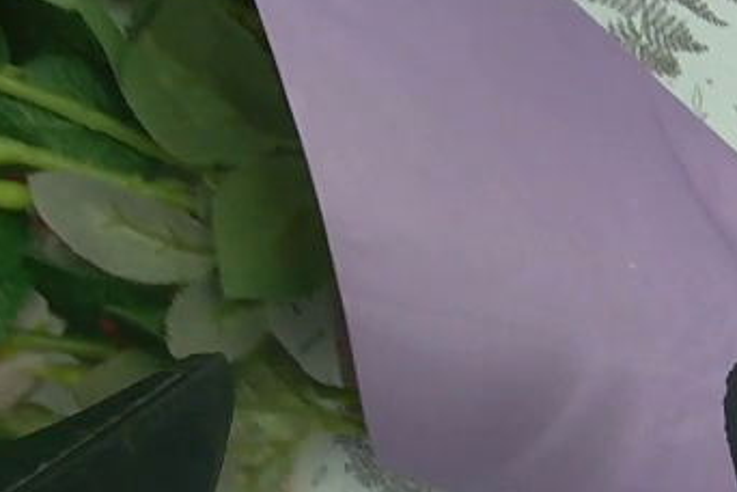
**How far is the paper near (565, 262) displaced sideways from the gripper fingers? Report lengths in inches. Count right as positive.**
0.7

**How much approach distance remains between the fingertips and the paper near (565, 262)? Report lengths in inches.**
1.3

